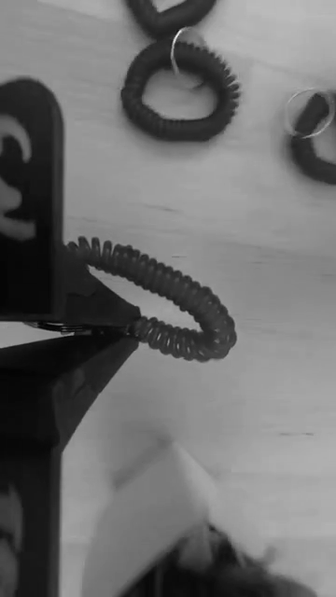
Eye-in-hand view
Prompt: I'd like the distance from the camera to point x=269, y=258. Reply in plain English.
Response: Point x=269, y=258 is at a depth of 0.174 meters.

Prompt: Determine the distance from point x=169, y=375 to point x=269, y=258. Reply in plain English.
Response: Straight-line distance, point x=169, y=375 to point x=269, y=258: 0.088 meters.

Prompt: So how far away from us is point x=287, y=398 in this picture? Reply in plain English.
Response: The image puts point x=287, y=398 at a depth of 0.189 meters.

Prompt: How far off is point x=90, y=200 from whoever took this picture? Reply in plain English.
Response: Judging by eye, point x=90, y=200 is 0.152 meters from the camera.

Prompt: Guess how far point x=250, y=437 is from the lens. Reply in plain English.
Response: Point x=250, y=437 lies at roughly 0.188 meters from the camera.

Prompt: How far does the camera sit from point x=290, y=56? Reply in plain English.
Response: Judging by eye, point x=290, y=56 is 0.160 meters from the camera.

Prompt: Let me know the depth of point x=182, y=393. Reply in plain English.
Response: Judging by eye, point x=182, y=393 is 0.176 meters from the camera.

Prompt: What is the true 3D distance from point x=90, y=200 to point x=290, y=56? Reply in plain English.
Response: Measured in 3D, the distance from point x=90, y=200 to point x=290, y=56 is 0.131 meters.

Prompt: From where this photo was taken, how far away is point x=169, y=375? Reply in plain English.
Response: Seen from the camera, point x=169, y=375 lies at a depth of 0.173 meters.

